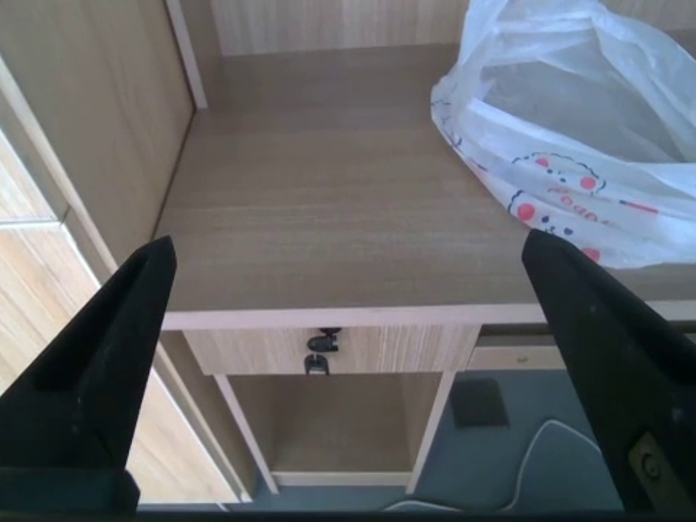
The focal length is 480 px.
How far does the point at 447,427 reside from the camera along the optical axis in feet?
3.390

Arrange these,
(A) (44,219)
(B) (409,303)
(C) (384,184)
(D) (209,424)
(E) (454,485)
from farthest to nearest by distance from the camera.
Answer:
(E) (454,485) → (D) (209,424) → (C) (384,184) → (B) (409,303) → (A) (44,219)

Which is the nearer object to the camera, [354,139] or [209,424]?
[354,139]

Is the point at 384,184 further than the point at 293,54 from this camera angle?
No

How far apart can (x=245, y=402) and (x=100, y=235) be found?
0.369m

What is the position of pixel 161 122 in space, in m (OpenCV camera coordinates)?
(-0.197, -0.146, 0.491)

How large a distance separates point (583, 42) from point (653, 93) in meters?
0.092

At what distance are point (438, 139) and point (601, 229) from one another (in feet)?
0.675

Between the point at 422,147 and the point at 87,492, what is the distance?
1.724ft

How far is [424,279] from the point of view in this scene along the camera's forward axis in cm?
43.2

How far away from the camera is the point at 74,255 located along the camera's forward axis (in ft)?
1.148

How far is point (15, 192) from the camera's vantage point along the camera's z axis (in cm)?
30.2

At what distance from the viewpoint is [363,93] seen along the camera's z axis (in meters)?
0.619

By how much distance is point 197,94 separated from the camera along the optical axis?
58.5 centimetres

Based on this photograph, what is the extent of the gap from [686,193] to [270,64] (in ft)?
1.689

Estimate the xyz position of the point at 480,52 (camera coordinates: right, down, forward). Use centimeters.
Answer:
(13.1, -20.6, 48.9)

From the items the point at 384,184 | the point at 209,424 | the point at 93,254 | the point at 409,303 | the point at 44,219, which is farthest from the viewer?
the point at 209,424

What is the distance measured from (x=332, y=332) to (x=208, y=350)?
5.41 inches

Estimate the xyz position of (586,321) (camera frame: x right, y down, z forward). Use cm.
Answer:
(5.1, 1.3, 10.7)

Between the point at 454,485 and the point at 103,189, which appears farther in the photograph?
the point at 454,485

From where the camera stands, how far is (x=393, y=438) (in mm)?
900

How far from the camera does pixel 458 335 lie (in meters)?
0.472

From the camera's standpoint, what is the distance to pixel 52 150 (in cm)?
30.1
